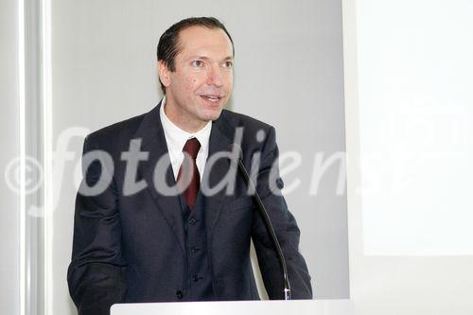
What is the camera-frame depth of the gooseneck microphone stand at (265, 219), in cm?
368.8
